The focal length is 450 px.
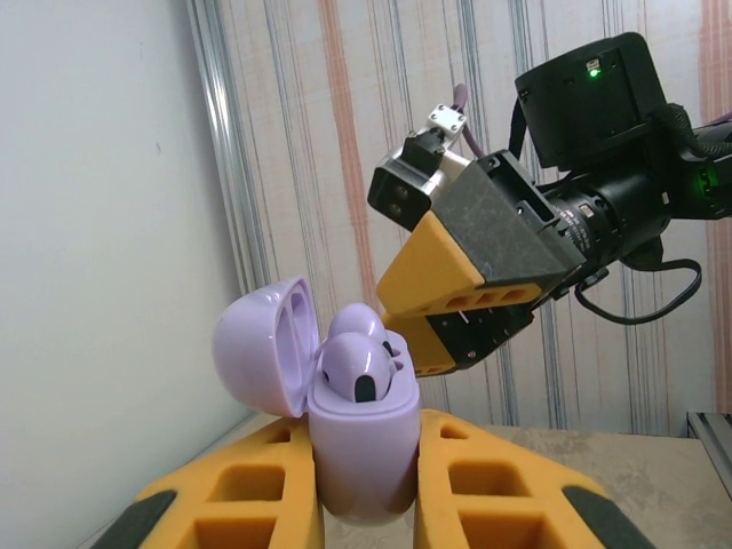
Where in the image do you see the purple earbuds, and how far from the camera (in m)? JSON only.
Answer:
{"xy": [361, 368], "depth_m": 0.075}

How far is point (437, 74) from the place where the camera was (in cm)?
70.3

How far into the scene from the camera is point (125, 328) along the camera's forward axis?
722 mm

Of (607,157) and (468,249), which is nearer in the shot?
(468,249)

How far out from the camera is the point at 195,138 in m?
0.881

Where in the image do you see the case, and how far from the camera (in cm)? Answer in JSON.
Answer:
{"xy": [364, 458], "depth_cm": 7.1}

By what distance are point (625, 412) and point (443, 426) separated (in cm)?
73.4

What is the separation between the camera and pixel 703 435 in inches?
23.03

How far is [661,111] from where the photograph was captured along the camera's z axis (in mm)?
249

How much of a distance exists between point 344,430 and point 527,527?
0.029 meters

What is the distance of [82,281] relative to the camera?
2.172 feet

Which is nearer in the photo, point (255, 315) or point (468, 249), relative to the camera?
point (255, 315)

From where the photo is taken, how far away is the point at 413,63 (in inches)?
28.13

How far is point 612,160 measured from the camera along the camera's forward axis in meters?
0.261

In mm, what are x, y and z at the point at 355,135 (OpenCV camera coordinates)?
(-11, -237, 777)

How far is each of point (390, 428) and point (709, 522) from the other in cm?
56.2

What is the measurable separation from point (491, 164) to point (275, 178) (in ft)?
2.332

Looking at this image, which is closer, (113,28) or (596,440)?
(596,440)

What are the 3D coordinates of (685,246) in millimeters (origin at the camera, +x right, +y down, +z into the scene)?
(447, -35, 608)
